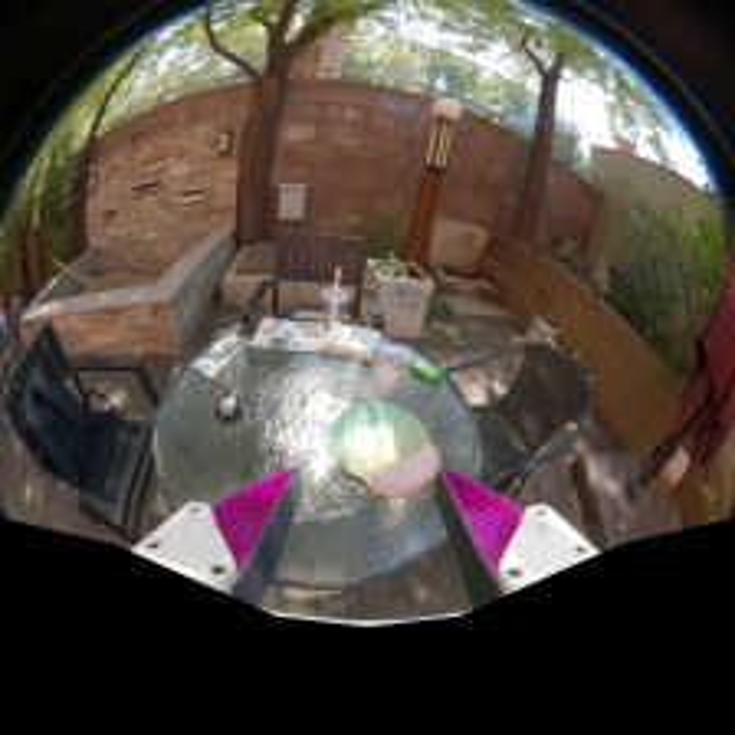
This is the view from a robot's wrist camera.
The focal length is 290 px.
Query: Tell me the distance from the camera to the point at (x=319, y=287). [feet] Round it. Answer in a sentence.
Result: The camera sees the point at (x=319, y=287) at a depth of 8 feet.
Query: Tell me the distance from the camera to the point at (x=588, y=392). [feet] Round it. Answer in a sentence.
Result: The camera sees the point at (x=588, y=392) at a depth of 3 feet.
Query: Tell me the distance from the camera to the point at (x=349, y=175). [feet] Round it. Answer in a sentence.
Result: The camera sees the point at (x=349, y=175) at a depth of 9 feet.
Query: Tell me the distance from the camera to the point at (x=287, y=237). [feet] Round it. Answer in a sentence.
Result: The camera sees the point at (x=287, y=237) at a depth of 4 feet.
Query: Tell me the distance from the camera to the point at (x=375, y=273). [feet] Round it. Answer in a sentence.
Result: The camera sees the point at (x=375, y=273) at a depth of 7 feet.
